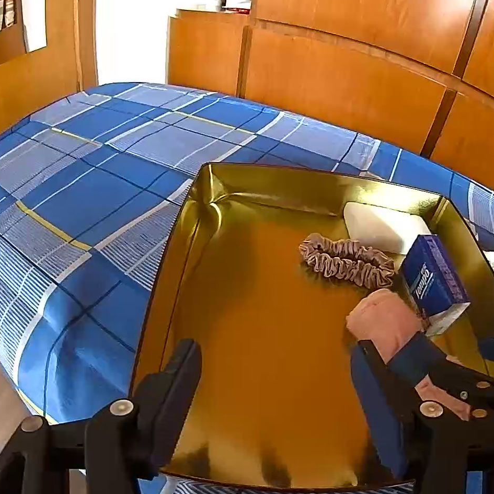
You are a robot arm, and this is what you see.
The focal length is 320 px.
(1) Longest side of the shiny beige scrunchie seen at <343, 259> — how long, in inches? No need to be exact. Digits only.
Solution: 3
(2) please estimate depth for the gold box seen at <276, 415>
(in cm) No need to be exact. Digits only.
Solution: 20
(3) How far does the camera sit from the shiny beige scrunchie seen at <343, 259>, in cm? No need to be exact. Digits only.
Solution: 28
